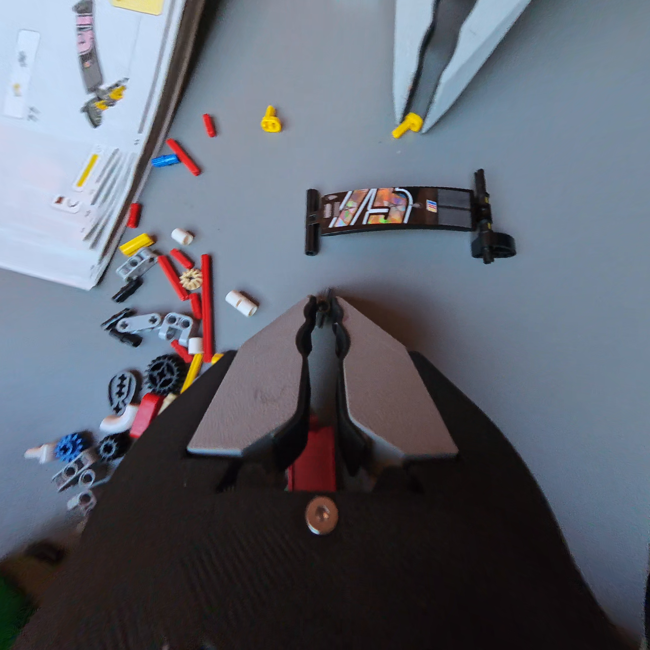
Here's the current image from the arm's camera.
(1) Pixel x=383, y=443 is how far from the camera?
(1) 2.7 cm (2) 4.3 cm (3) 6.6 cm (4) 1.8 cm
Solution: 3
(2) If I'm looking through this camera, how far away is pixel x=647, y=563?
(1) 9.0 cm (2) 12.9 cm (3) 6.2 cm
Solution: 2
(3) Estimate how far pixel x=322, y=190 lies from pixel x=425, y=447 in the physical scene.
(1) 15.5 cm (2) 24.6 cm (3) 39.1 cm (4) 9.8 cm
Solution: 1
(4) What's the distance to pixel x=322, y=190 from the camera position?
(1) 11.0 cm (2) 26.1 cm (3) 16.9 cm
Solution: 3
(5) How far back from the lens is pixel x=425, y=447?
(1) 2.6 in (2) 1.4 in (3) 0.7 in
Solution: 1
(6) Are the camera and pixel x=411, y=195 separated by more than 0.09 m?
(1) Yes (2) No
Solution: 1
